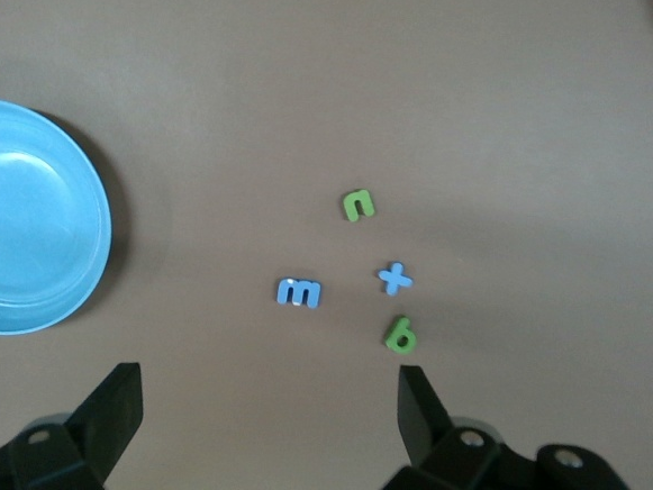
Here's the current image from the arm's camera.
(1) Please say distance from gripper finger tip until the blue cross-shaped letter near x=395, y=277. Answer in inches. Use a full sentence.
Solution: Measured at the fingertips, my distance to the blue cross-shaped letter near x=395, y=277 is 9.5 in.
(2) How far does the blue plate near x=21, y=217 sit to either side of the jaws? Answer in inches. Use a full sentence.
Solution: The side offset from the fingertips to the blue plate near x=21, y=217 works out to 9.0 in left.
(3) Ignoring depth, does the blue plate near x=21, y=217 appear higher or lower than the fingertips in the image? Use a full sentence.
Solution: In the image, the blue plate near x=21, y=217 appears higher than the fingertips.
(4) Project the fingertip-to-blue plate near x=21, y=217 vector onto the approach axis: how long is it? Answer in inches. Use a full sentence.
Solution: Only counting the approach direction, the blue plate near x=21, y=217 is forward of the fingertip plane by 8.5 in.
